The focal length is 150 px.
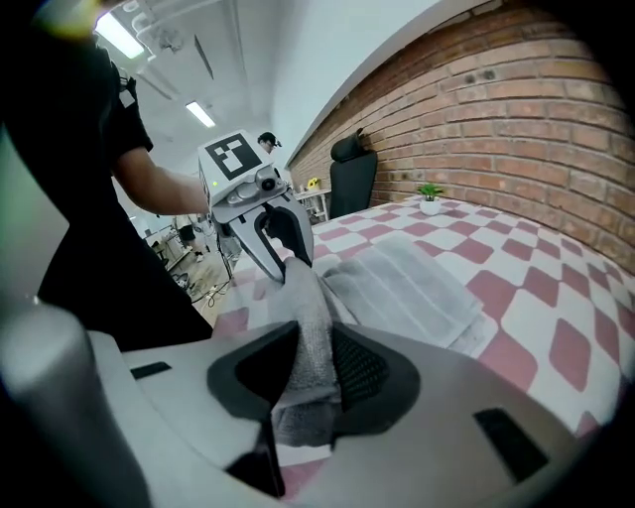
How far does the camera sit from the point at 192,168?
316.8 cm

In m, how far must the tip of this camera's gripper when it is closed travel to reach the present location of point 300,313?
0.010

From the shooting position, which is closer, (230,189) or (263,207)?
(230,189)

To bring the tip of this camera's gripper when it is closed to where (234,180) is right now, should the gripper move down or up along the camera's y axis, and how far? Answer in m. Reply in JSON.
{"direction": "up", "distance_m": 0.133}

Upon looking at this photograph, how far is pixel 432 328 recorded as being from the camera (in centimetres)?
12.4

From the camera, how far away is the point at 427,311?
142 millimetres

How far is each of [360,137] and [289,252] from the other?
3.217 ft

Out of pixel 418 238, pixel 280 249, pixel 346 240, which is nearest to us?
pixel 418 238

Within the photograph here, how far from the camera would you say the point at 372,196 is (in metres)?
1.004

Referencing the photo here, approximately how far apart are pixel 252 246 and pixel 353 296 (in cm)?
13.0

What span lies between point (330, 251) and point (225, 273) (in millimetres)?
2352

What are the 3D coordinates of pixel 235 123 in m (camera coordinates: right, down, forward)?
(-2.321, -3.573, 3.087)

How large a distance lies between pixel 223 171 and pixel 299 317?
0.168 m

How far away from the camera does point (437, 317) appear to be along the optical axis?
133 mm

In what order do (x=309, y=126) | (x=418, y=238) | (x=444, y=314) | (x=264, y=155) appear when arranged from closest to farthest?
(x=444, y=314) < (x=264, y=155) < (x=418, y=238) < (x=309, y=126)

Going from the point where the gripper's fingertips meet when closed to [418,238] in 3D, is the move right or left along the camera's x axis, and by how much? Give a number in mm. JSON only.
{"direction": "right", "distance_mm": 220}

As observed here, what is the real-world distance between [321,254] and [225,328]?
0.741 feet

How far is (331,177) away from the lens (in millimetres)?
1131

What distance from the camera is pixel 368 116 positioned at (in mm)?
697

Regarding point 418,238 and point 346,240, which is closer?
point 418,238

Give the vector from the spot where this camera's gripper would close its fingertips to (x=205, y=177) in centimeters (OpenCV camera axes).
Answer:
(-11.2, -13.2, 2.0)

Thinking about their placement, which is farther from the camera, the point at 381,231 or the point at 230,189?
the point at 381,231

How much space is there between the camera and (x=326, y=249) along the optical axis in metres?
0.339

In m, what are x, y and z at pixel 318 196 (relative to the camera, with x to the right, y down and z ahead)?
(-0.001, -0.640, 1.689)

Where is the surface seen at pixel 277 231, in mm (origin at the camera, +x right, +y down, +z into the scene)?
(-67, -32, 234)

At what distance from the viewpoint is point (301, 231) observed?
7.79 inches

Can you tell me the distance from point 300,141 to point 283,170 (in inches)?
101.60
